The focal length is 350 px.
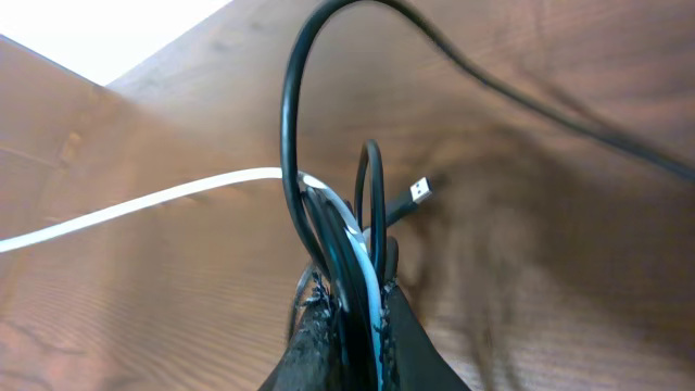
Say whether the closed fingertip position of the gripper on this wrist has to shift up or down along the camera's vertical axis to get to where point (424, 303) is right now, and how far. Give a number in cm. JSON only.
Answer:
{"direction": "down", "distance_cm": 2.8}

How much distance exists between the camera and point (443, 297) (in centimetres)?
19.7

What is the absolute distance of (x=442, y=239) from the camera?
0.686 ft

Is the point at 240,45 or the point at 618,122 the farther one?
the point at 240,45

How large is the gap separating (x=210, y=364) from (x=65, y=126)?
75.5cm

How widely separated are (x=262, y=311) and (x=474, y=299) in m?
0.162

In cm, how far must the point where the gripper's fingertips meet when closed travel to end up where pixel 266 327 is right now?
19.1

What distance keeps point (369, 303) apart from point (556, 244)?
0.435 ft

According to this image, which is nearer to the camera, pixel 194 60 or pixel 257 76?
pixel 257 76

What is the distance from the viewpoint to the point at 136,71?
2.237ft

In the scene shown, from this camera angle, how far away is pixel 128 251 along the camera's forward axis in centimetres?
43.6

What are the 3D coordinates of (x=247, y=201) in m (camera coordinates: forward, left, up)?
(0.332, 0.091, -0.007)

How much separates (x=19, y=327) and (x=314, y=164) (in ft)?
2.029

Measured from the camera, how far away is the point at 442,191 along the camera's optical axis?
0.722 feet

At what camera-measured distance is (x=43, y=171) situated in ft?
2.409

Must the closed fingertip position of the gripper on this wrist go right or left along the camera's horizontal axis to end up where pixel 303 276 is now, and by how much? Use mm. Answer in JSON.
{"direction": "left", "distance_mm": 29}

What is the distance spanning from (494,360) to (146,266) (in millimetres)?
376

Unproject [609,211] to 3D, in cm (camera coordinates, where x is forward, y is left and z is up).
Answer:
(16.6, -12.7, -0.8)

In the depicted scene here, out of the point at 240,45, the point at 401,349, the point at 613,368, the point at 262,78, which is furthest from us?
the point at 240,45

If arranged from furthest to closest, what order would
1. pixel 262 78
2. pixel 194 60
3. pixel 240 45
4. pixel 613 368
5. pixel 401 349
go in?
pixel 194 60 → pixel 240 45 → pixel 262 78 → pixel 613 368 → pixel 401 349

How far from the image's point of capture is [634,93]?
177 millimetres

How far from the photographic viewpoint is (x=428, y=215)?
0.721 feet

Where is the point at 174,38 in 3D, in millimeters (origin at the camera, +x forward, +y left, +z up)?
(616, 300, 274)

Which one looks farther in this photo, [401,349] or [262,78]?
[262,78]

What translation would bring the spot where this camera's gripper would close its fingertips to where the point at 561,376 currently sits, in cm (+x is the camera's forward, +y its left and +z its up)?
(6.0, -9.7, -4.6)

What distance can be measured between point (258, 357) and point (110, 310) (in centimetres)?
26.4

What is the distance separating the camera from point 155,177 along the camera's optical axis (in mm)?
464
